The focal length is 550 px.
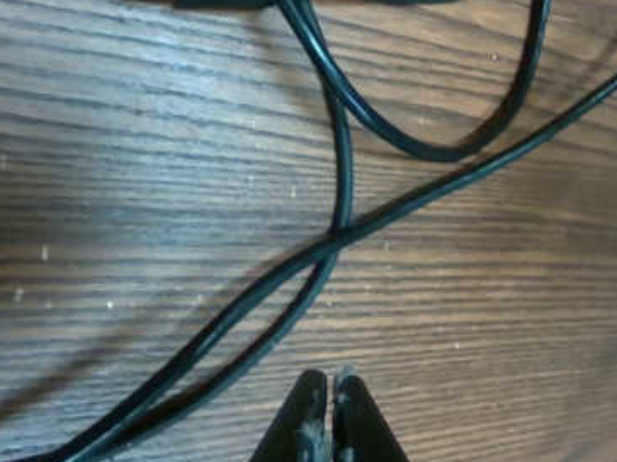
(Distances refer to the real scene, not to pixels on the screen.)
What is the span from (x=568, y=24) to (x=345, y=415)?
18.1 cm

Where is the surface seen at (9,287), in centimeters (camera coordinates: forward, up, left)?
(13.1, -1.3, 6.9)

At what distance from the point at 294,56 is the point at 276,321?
0.247 ft

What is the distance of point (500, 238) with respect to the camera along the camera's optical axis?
190 mm

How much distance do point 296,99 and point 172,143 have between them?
0.037 m

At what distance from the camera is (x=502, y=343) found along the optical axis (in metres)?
0.195

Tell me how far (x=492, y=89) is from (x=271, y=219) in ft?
0.296

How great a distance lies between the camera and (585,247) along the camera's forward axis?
208 millimetres

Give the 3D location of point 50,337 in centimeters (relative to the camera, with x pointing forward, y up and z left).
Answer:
(13.6, -2.5, 6.1)

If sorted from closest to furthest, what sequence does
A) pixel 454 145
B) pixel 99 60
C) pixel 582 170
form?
pixel 99 60
pixel 454 145
pixel 582 170

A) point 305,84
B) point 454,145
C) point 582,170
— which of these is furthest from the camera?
point 582,170

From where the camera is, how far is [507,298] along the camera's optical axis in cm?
19.4

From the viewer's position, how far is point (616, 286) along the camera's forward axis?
217 mm

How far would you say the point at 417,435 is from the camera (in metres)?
0.183

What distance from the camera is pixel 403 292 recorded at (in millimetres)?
176

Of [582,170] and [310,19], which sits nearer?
[310,19]

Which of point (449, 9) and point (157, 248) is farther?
point (449, 9)

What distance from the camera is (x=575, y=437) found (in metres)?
0.215

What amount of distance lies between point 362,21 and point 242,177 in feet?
0.196

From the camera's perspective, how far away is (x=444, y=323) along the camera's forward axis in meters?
0.183

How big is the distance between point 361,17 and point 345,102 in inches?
1.12

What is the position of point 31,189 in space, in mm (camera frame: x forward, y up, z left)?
(131, 10, 64)

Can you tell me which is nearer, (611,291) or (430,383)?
(430,383)
